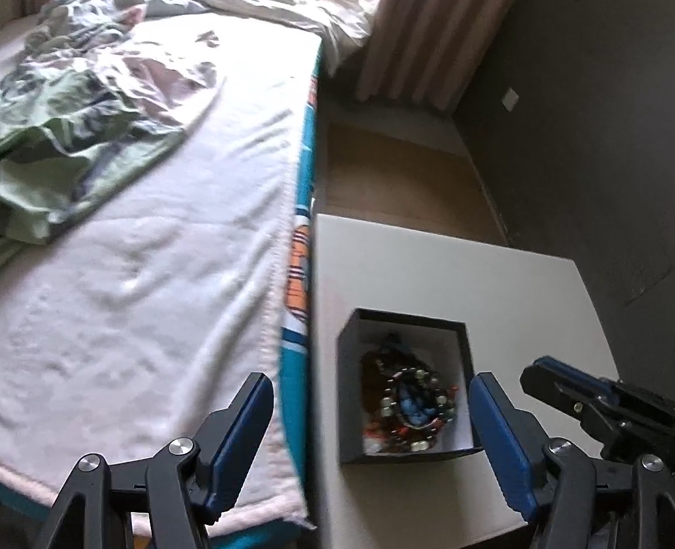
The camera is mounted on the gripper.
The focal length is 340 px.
[request] Estimate the camera's range to the black jewelry box at x=405, y=386.
[reply] About 26.4 centimeters.
[request] The white table at x=423, y=262: more than 90 centimeters from the lens or not? (yes/no)
[reply] No.
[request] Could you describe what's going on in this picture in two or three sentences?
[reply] A robot gripper's dark fingers reach into view over a bedroom scene. On the left is a bed with a pale cover and a rumpled green patterned cloth, and beside it stands a white table holding an open box of beaded items. A dark wall and a striped curtain are visible behind.
[request] Say whether the bed at x=132, y=245 is located less than 50 centimeters from the camera that shot this. (yes/no)
[reply] Yes.
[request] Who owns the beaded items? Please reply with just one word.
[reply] Unknown
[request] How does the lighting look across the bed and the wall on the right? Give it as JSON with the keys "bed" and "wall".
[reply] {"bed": "bright", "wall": "dim"}
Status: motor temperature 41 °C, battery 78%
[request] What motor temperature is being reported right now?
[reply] It's 41 °C.
[request] Which is at less depth: the surface at x=297, y=280 or the surface at x=519, y=417?
[reply] The surface at x=519, y=417.
